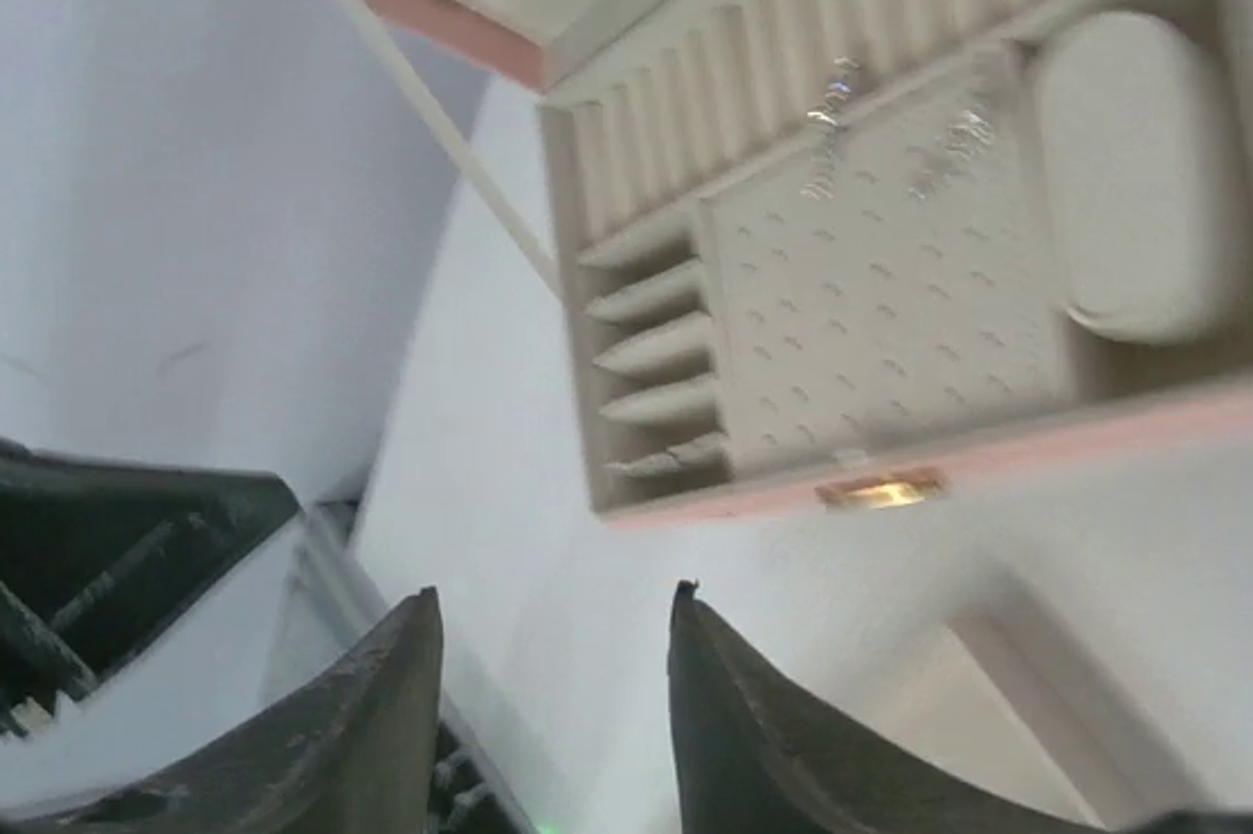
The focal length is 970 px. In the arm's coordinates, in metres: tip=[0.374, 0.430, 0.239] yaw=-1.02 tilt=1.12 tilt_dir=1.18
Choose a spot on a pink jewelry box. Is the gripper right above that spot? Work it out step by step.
Pink jewelry box: pixel (783, 387)
Going straight down, the gripper lands at: (1133, 524)
Gap right in the picture ≈ -0.075 m
Gap up in the picture ≈ 0.041 m
Picture right, in the arm's axes = (cos(yaw), sin(yaw)) = (cos(-1.02), sin(-1.02)) = (0.523, -0.852)
Picture up, in the arm's axes = (-sin(yaw), cos(yaw)) = (0.852, 0.523)
Move = gap right · picture right + gap up · picture up = -0.075 · (0.523, -0.852) + 0.041 · (0.852, 0.523) = (-0.004, 0.085) m
Target = tip + move = (0.374, 0.430) + (-0.004, 0.085) = (0.370, 0.515) m
Distance to move = √((-0.004)² + 0.085²) = 0.085 m
Lined up (within 0.02 m)? 0.085 ≥ 0.02, so no
